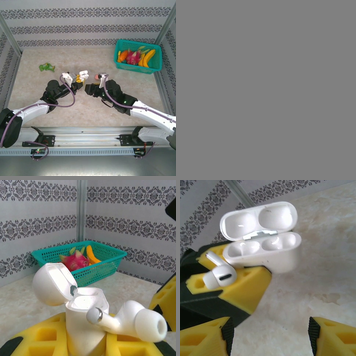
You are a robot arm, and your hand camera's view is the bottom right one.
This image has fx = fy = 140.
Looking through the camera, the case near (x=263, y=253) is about 10.2 centimeters away.
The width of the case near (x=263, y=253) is 5.6 centimeters.
